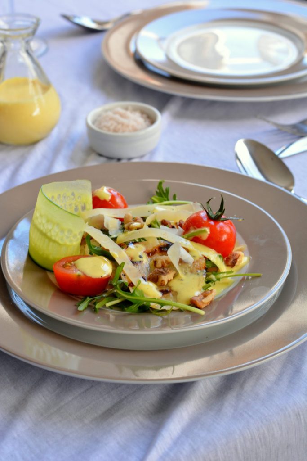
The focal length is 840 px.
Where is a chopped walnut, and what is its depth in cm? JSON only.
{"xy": [161, 275], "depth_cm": 56.6}
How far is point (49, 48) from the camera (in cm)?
106.3
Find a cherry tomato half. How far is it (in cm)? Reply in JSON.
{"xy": [80, 278], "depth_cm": 55.4}
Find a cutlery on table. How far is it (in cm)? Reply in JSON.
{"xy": [95, 23], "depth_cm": 110.3}
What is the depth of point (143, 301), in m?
0.544
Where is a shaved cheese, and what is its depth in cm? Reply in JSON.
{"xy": [140, 210], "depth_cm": 63.2}
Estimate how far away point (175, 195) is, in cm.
66.1
